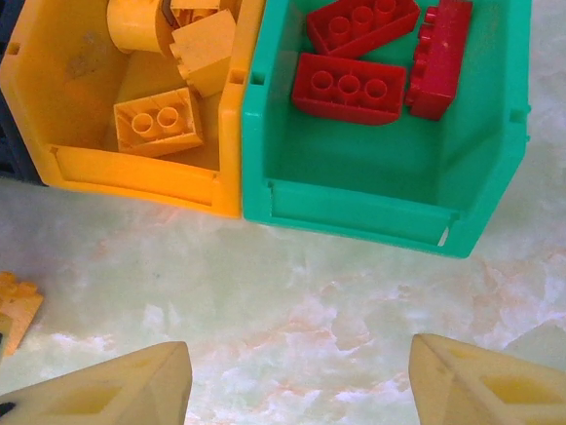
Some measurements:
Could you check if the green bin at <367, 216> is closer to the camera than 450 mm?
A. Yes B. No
A.
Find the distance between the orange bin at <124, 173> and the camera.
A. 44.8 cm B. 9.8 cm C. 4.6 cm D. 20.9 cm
D.
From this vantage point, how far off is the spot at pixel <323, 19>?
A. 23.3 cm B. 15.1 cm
A.
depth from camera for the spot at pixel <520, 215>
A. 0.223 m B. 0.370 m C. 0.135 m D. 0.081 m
A.
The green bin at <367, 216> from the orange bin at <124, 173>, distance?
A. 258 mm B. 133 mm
B.
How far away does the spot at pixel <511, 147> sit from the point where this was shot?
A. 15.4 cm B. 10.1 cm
A.
